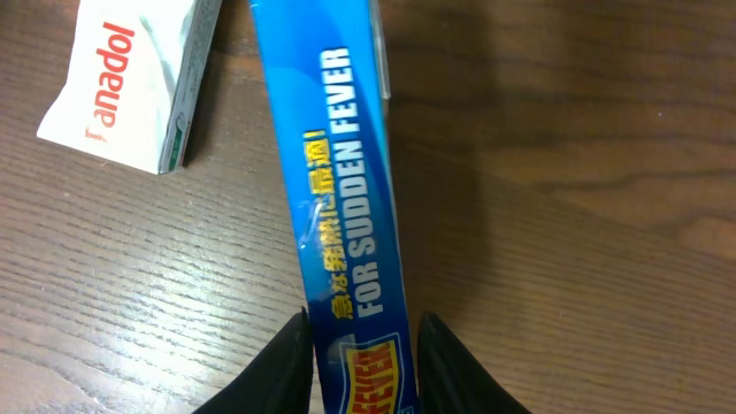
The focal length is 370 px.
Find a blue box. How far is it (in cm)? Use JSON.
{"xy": [320, 41], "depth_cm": 7.9}
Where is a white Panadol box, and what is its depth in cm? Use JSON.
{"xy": [119, 115], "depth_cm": 15.3}
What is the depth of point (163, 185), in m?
0.185
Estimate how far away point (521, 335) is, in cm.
19.1
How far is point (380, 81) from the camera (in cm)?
8.1
